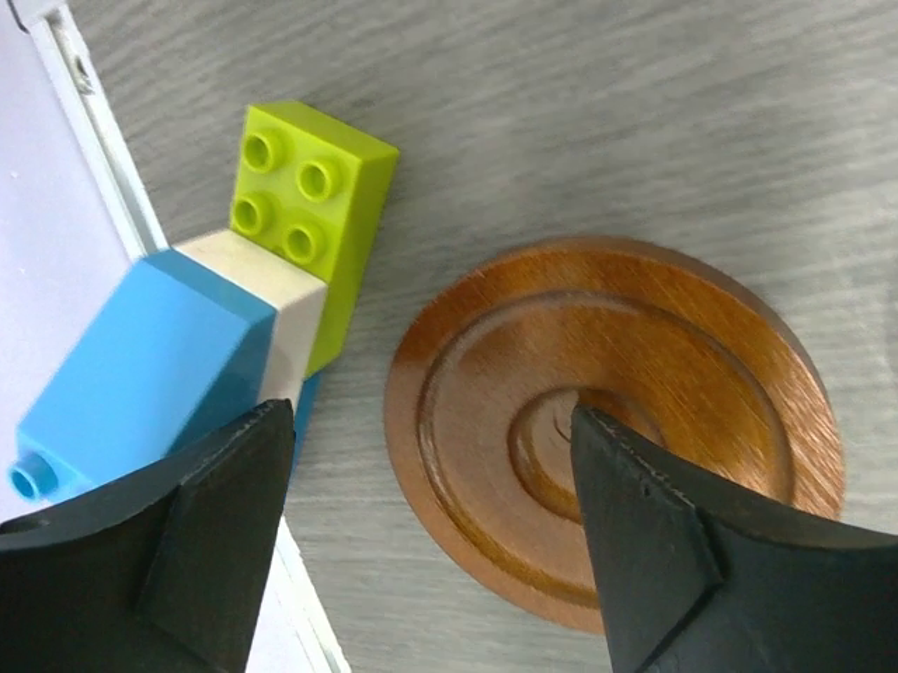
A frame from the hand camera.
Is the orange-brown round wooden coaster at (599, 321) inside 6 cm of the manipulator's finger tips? yes
